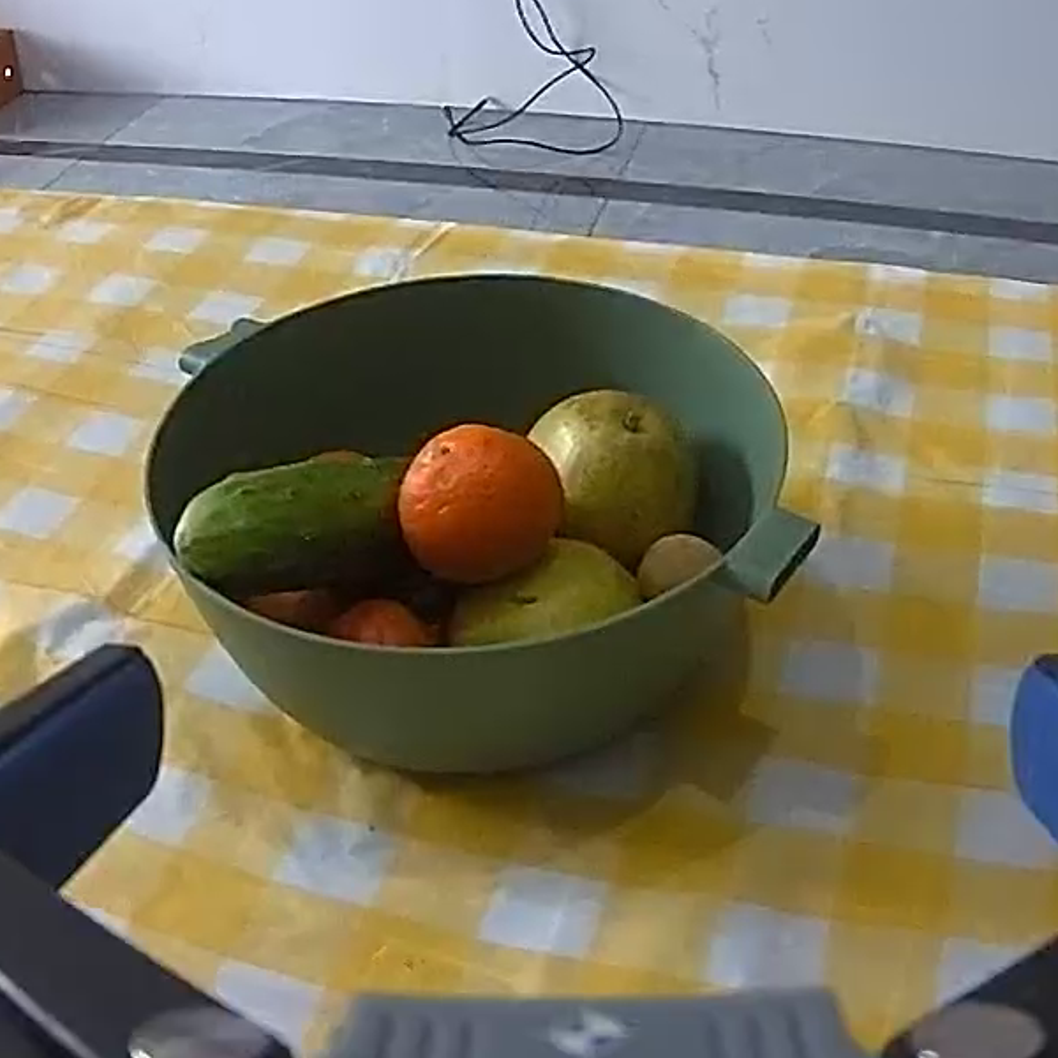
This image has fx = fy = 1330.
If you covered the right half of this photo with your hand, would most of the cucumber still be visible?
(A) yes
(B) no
A
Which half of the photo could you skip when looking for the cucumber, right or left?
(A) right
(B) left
A
